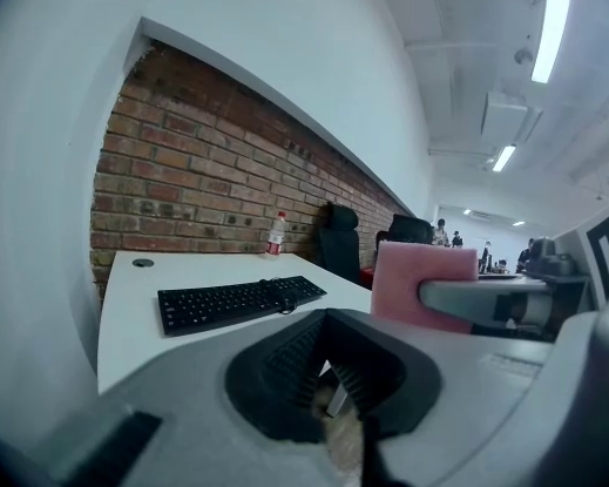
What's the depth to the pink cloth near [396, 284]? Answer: The depth is 0.152 m.
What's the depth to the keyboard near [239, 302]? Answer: The depth is 0.400 m.
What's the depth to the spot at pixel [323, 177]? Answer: The depth is 1.045 m.
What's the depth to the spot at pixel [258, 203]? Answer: The depth is 0.795 m.
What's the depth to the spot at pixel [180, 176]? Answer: The depth is 0.532 m.
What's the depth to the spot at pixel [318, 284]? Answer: The depth is 0.679 m.
